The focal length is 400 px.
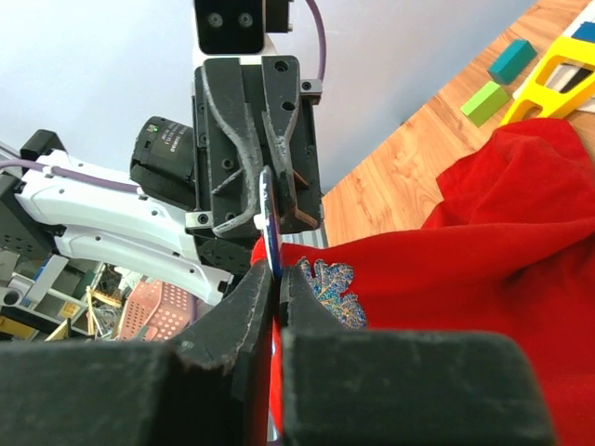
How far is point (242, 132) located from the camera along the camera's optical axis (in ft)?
0.629

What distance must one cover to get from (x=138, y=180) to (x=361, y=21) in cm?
46.4

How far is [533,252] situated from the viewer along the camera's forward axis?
29.2 cm

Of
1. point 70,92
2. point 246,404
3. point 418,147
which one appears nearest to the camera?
point 246,404

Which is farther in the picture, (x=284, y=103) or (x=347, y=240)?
(x=347, y=240)

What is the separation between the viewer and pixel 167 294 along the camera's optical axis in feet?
2.841

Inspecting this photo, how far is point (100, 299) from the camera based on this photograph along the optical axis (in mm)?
3538

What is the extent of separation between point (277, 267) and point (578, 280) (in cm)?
27.9

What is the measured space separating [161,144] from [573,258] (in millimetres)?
330

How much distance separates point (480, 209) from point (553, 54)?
0.735 feet

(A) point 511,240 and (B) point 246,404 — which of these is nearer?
(B) point 246,404

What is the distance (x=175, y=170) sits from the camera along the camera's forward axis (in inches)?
11.86

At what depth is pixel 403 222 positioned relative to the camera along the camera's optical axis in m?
0.526

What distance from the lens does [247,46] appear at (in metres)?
0.252

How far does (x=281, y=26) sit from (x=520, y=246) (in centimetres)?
22.5

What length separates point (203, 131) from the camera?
23.1cm

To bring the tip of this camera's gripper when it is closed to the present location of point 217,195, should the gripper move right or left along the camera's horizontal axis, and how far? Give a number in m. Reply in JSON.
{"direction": "left", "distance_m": 0.037}

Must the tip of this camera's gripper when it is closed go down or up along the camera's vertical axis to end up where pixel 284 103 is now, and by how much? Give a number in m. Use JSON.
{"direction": "up", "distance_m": 0.081}

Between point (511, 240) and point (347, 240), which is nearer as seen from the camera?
point (511, 240)

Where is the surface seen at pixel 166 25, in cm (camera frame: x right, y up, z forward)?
(-19.6, 29.6, 59.1)

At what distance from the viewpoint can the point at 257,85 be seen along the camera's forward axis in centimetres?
22.3

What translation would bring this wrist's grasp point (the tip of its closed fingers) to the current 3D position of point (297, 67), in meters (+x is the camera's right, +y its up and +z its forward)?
(0.007, 0.106, 0.078)

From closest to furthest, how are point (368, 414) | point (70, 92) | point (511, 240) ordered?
point (368, 414) → point (511, 240) → point (70, 92)

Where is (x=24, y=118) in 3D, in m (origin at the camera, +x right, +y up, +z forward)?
(-0.458, 0.176, 0.660)

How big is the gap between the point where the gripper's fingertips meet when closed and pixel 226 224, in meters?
0.071

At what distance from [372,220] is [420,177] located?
3.58 inches

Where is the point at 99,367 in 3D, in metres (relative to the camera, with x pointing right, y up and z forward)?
(-0.016, -0.012, 0.033)
